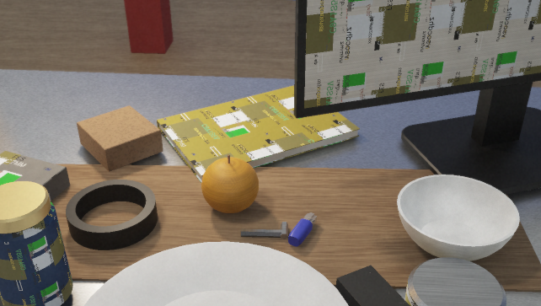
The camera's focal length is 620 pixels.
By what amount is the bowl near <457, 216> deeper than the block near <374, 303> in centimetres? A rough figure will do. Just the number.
13
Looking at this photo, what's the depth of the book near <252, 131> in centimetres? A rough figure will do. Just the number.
83
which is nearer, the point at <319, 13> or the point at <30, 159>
point at <319, 13>
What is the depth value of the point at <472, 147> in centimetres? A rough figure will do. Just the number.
80
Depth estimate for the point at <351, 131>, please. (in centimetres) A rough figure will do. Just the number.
84
